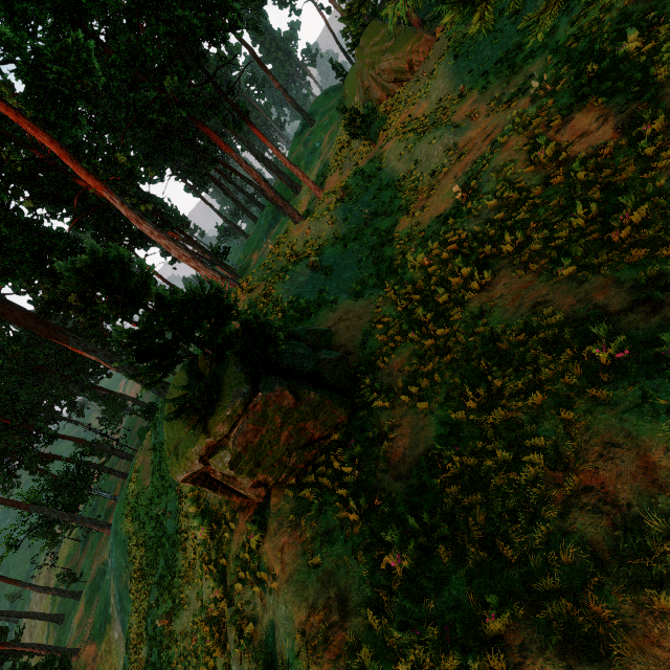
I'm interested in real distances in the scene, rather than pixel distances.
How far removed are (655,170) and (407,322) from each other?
19.5 feet

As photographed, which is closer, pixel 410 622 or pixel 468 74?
pixel 410 622

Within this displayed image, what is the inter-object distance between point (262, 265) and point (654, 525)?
19446 millimetres

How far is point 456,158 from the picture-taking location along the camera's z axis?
14.9 m

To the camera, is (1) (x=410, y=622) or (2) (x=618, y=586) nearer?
(2) (x=618, y=586)

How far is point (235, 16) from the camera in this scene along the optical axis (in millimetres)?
22625

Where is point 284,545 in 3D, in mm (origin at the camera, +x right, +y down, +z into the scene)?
(-1008, 4189, 6652)

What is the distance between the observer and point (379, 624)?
474cm

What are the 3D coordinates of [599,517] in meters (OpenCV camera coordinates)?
(3.23, 2.23, 4.10)

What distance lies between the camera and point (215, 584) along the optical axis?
27.0ft

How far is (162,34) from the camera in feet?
69.7

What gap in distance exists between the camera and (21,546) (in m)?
79.0

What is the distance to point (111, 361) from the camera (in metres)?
24.6

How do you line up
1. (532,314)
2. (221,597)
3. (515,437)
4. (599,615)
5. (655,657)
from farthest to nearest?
1. (221,597)
2. (532,314)
3. (515,437)
4. (599,615)
5. (655,657)

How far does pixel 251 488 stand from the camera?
7.91 meters

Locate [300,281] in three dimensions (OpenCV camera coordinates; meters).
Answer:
(-1.65, -2.61, 16.20)

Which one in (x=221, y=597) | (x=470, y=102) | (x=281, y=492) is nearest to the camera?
(x=281, y=492)

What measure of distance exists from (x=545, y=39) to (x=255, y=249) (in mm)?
44838

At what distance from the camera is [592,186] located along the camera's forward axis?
766cm

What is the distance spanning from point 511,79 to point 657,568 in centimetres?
1831

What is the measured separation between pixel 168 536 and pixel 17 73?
96.3 ft

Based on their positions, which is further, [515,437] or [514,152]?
[514,152]

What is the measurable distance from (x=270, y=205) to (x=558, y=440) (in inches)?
2125
